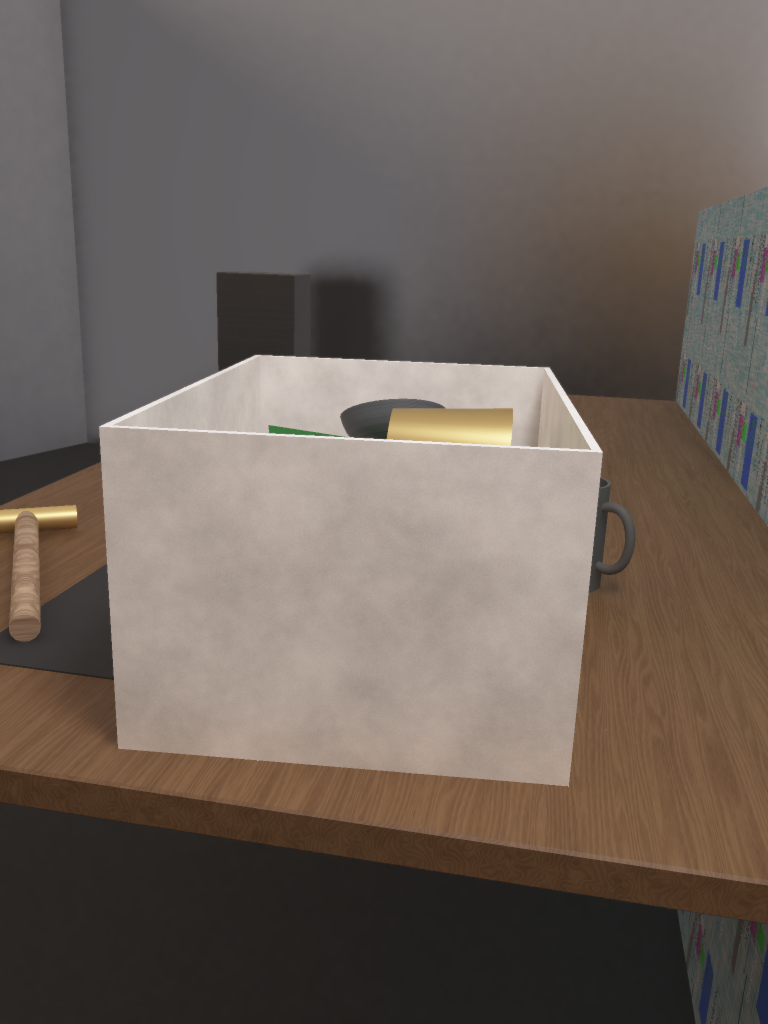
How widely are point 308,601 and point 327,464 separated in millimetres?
89

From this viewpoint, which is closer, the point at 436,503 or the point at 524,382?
the point at 436,503

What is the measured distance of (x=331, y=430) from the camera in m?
0.932

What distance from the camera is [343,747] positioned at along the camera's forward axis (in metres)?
0.586

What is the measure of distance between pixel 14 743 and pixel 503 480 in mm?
373

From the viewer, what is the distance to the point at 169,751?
23.62 inches

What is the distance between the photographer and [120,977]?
138.6 cm

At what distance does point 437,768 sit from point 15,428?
177.50 inches

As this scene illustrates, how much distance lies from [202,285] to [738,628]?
3.985 meters

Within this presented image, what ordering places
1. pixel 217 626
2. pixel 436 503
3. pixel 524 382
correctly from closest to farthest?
pixel 436 503, pixel 217 626, pixel 524 382

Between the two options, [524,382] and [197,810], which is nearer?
[197,810]

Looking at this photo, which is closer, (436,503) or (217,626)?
(436,503)

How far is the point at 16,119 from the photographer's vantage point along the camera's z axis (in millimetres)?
4328

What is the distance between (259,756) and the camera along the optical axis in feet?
1.949

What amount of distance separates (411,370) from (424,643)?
414mm

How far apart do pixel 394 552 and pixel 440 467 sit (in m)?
0.060

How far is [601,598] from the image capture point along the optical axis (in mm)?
897

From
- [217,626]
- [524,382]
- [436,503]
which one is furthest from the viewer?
[524,382]

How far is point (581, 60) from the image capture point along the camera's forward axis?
10.977ft

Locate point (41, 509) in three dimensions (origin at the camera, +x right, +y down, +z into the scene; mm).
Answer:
(-397, -3, 1037)

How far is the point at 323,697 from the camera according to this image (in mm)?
577

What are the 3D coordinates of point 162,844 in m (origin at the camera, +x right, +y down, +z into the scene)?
(-0.419, 0.630, 1.696)

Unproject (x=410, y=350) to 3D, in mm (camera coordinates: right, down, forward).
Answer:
(117, -715, 3962)
